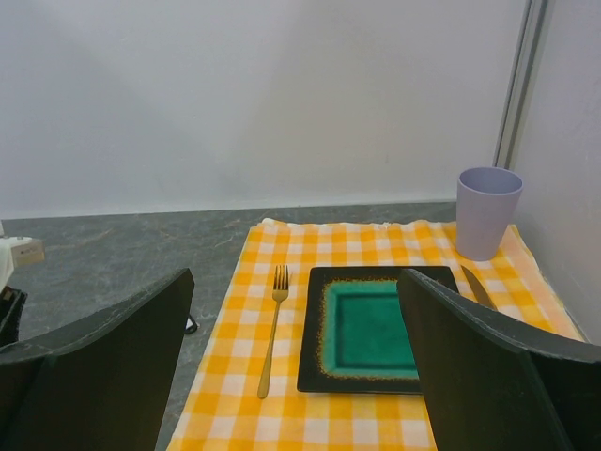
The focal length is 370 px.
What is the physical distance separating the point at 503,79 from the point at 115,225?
2.629 ft

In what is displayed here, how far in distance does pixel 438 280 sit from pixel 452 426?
0.45m

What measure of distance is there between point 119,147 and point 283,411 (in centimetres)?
62.5

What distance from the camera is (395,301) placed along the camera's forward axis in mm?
506

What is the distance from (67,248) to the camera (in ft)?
2.39

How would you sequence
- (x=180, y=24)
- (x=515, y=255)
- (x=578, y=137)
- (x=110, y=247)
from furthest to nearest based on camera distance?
1. (x=110, y=247)
2. (x=180, y=24)
3. (x=515, y=255)
4. (x=578, y=137)

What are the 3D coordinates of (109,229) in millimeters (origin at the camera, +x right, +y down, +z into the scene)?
(-399, 7, 770)

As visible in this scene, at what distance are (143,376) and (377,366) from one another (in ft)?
1.20

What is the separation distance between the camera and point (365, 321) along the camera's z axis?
1.582 feet

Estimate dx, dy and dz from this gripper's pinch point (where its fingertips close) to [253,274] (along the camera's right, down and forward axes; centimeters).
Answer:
(-7.2, 5.7, 44.2)

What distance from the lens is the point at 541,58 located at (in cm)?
57.8

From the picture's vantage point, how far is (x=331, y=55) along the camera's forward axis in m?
0.63

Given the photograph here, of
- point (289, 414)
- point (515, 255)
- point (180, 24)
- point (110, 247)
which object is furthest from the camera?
point (110, 247)

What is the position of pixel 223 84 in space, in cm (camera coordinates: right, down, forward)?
(-13.8, -26.2, 67.3)

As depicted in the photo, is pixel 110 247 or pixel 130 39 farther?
pixel 110 247

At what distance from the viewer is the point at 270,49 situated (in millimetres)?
633

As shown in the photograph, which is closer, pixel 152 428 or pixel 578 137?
pixel 152 428

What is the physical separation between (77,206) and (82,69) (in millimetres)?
321

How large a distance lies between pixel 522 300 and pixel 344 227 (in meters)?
0.30

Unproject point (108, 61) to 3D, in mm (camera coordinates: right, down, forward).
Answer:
(-349, -302, 667)

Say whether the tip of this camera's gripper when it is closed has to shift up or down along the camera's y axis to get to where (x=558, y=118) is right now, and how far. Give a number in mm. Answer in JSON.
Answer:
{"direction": "up", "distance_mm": 181}

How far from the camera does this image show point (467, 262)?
1.862ft

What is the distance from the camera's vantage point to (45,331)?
1.788 feet

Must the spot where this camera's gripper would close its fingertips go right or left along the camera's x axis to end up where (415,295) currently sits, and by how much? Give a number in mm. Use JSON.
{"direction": "right", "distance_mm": 43}

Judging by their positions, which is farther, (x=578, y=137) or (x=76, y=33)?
(x=76, y=33)

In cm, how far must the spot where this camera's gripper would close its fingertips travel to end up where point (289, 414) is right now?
30.9

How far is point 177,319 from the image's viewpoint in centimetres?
13.2
